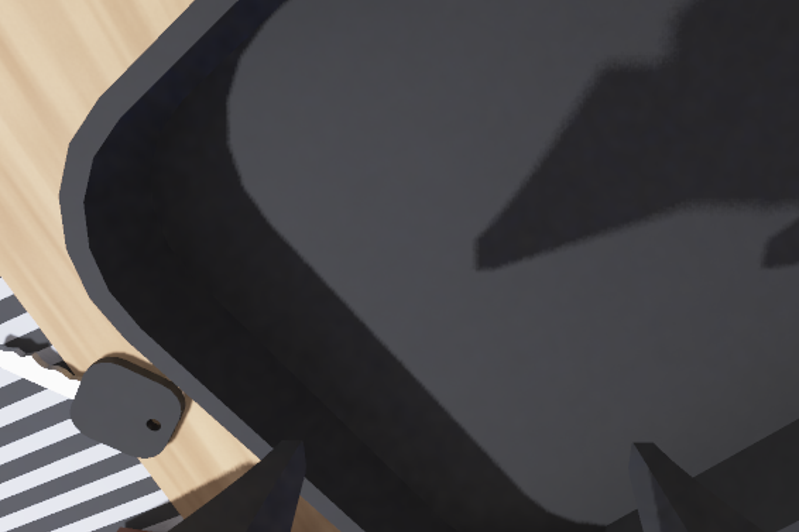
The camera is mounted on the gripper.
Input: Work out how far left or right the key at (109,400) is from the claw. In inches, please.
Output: Left by 3.8in
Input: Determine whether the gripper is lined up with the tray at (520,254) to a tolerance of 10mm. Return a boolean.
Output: False
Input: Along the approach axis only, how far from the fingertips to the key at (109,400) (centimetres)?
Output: About 4.6cm
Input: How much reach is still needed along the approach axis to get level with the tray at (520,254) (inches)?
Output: About 1.9in
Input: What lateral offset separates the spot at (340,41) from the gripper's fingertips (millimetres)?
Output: Left by 27mm
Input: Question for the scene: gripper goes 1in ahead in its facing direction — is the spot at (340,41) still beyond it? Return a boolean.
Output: True
